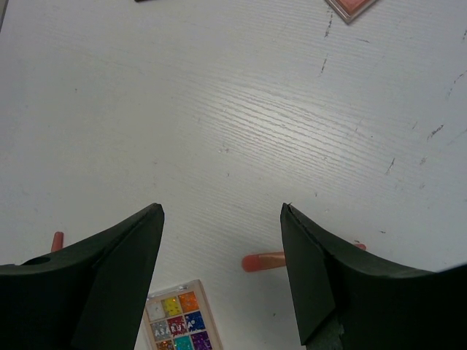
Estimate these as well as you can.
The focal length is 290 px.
How big is the gap between the gripper tips and the multicolour palette @ (179, 321) in m? Format: JSON
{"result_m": 0.181}
Approach-axis distance from fingertips to the coral applicator @ (266, 260), please. (Unit: m) Format: JSON
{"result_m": 0.024}
How far across, left or right, is the coral applicator @ (266, 260) from the jaws in m? Format: JSON Positive means right.
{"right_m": 0.036}
